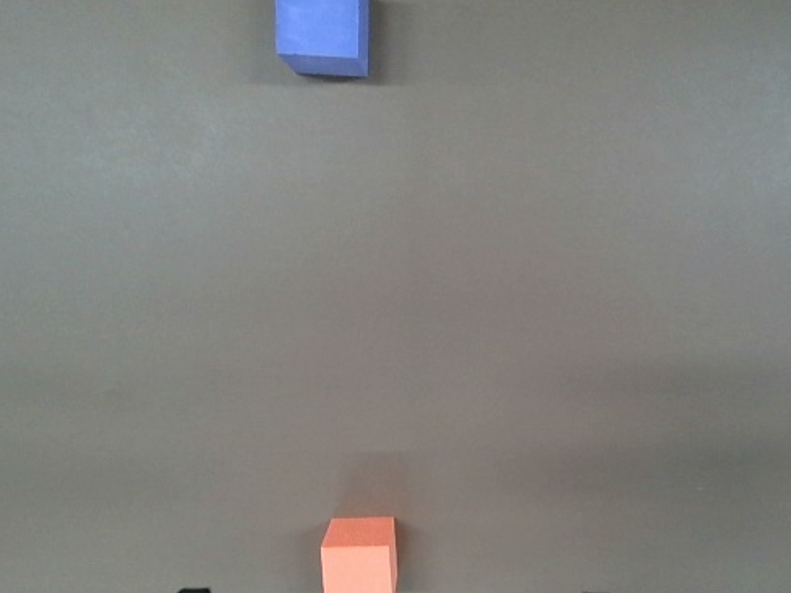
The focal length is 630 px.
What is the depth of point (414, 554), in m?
0.612
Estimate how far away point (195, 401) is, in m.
0.571
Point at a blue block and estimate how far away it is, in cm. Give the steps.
Position in the image: (321, 18)
Edge pixels: (276, 31), (367, 31)
Apparent span = 367 − 276 = 91 px
Actual span ≈ 6.4 cm
Depth = focal length × actual span ÷ apparent span = 630 × 6.4 ÷ 91 = 44.3 cm
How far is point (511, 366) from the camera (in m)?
0.567
